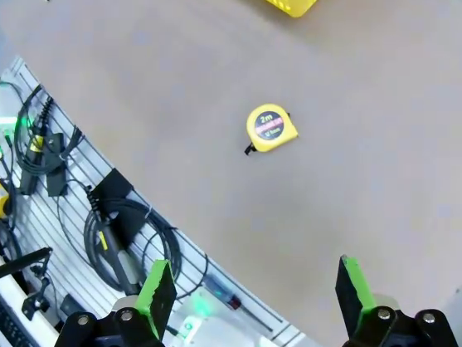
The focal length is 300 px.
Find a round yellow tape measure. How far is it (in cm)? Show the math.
Location: (270, 127)
Edge pixels: (249, 136), (289, 116)
Apparent span = sqrt((289 - 249)^2 + (136 - 116)^2) = 45 px
True span ≈ 5.9 cm
Depth = focal length * true span / apparent span = 300 * 5.9 / 45 = 39.3 cm
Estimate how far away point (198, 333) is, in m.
0.516
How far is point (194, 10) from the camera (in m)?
0.421
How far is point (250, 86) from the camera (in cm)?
41.5
